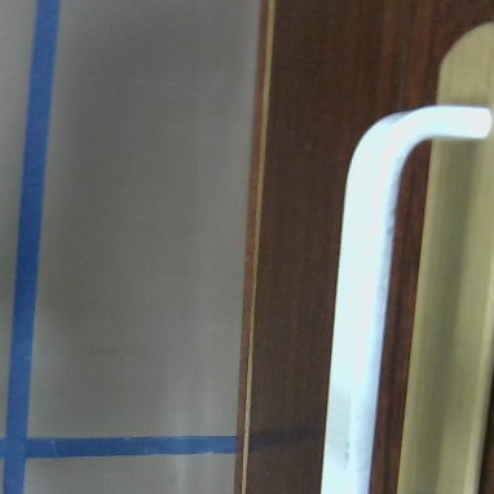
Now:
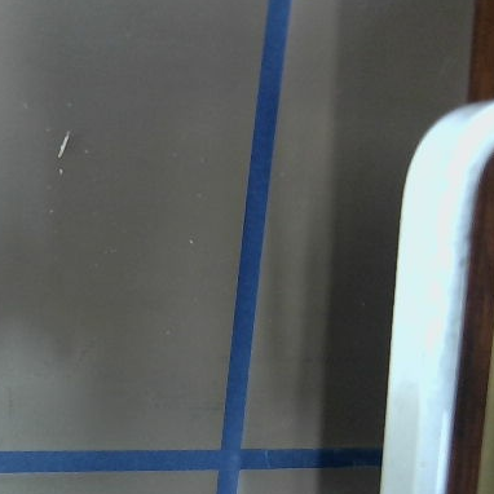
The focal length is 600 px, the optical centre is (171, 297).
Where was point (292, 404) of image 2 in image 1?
[79, 394]
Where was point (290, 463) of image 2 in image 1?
[79, 451]
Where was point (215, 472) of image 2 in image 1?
[0, 461]
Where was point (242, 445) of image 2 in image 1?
[27, 434]
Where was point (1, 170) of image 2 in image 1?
out of view
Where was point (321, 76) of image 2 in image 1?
[93, 82]
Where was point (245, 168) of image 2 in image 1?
[18, 167]
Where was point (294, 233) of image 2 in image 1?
[72, 230]
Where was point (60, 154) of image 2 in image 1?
out of view
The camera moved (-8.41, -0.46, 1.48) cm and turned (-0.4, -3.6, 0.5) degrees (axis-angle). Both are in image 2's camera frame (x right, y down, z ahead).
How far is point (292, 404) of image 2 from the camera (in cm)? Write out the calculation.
Same point in image 1: (79, 394)
Lens distortion: small
Without the rotation = (79, 394) rotated by (0.4, 3.6, -0.5) degrees = (118, 390)
Parallax in x = 118 − 292 = -174 px
Pixels from centre = 118 − 171 = -53 px
Depth = (focal length × move right − pixels from centre × move ahead) ÷ parallax = (600 × (-8.41) − (-53) × 1.48) ÷ (-174) = (-5046 − (-78.44)) ÷ (-174) = -4967.56 ÷ (-174) = 28.5 cm
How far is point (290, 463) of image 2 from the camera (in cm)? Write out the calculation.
Same point in image 1: (79, 451)
Lens distortion: small
Without the rotation = (79, 451) rotated by (0.4, 3.6, -0.5) degrees = (119, 446)
Parallax in x = 119 − 290 = -171 px
Pixels from centre = 119 − 171 = -52 px
Depth = (focal length × move right − pixels from centre × move ahead) ÷ parallax = (600 × (-8.41) − (-52) × 1.48) ÷ (-171) = (-5046 − (-76.96)) ÷ (-171) = -4969.04 ÷ (-171) = 29.1 cm
